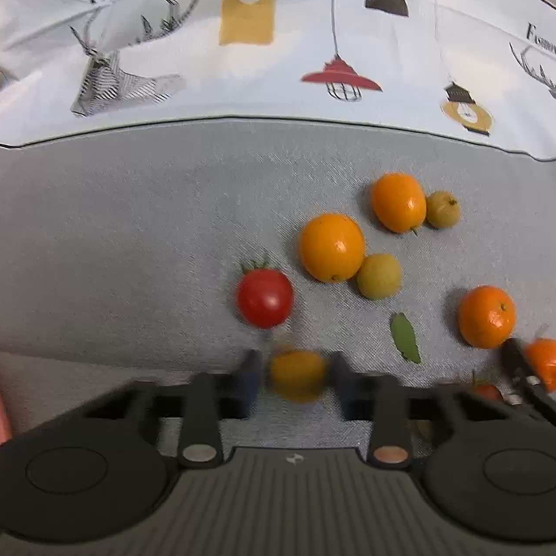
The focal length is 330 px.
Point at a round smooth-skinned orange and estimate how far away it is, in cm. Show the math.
Location: (331, 243)
Endpoints: (331, 213), (331, 282)
Size in pixels = 282 − 213 = 69 px
Actual size ≈ 3.8 cm
Distance from the camera = focal length × actual size ÷ size in pixels = 330 × 3.8 ÷ 69 = 18.2 cm
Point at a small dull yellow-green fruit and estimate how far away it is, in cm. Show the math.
Location: (379, 276)
Endpoints: (356, 281), (402, 270)
Size in pixels = √((402 − 356)² + (281 − 270)²) = 47 px
Actual size ≈ 2.8 cm
Distance from the camera = focal length × actual size ÷ size in pixels = 330 × 2.8 ÷ 47 = 19.7 cm
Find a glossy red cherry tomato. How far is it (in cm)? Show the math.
Location: (265, 292)
Endpoints: (265, 268), (265, 328)
Size in pixels = 328 − 268 = 60 px
Actual size ≈ 3.1 cm
Distance from the camera = focal length × actual size ÷ size in pixels = 330 × 3.1 ÷ 60 = 17.1 cm
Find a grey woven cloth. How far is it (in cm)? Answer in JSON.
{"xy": [103, 249], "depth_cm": 18.5}
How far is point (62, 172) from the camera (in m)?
0.207
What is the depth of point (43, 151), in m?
0.214
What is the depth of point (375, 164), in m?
0.234
